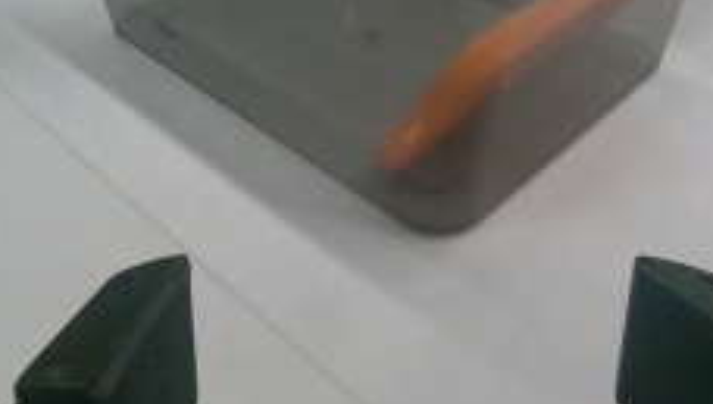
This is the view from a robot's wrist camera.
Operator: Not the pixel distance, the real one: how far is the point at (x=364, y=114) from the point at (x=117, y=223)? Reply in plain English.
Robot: Estimated: 10.5 cm.
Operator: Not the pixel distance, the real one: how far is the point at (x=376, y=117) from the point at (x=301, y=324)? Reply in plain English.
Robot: Estimated: 7.2 cm.
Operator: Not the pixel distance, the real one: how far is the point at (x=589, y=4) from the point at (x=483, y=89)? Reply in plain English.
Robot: Estimated: 5.2 cm.
